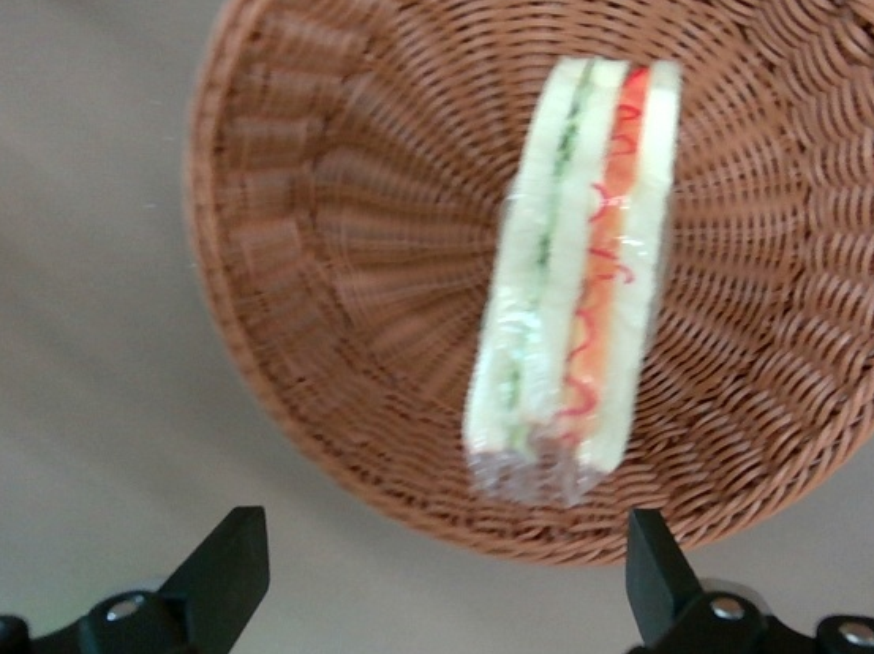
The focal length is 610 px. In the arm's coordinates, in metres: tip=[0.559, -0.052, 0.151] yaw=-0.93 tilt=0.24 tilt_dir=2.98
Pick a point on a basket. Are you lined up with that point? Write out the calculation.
Basket: at (335, 250)
Going straight down, the gripper lands at: (471, 465)
Offset right in the picture ≈ -0.089 m
Offset up in the picture ≈ 0.039 m
Picture right, in the arm's axes = (cos(yaw), sin(yaw)) = (cos(-0.93), sin(-0.93)) = (0.598, -0.802)
Picture up, in the arm's axes = (-sin(yaw), cos(yaw)) = (0.802, 0.598)
Move = offset right × picture right + offset up × picture up = -0.089 × (0.598, -0.802) + 0.039 × (0.802, 0.598) = (-0.022, 0.095) m
Target = tip + move = (0.559, -0.052) + (-0.022, 0.095) = (0.537, 0.043) m
Length of the move = √((-0.022)² + 0.095²) = 0.098 m
Lined up (within 0.02 m)? 0.098 ≥ 0.02, so no
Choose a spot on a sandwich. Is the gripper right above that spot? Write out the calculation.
Sandwich: at (582, 280)
Going straight down, the gripper lands at: (471, 465)
Offset right in the picture ≈ 0.031 m
Offset up in the picture ≈ 0.053 m
Picture right, in the arm's axes = (cos(yaw), sin(yaw)) = (cos(-0.93), sin(-0.93)) = (0.598, -0.802)
Picture up, in the arm's axes = (-sin(yaw), cos(yaw)) = (0.802, 0.598)
Move = offset right × picture right + offset up × picture up = 0.031 × (0.598, -0.802) + 0.053 × (0.802, 0.598) = (0.061, 0.007) m
Target = tip + move = (0.559, -0.052) + (0.061, 0.007) = (0.620, -0.045) m
Length of the move = √(0.061² + 0.007²) = 0.061 m
Lined up (within 0.02 m)? 0.061 ≥ 0.02, so no
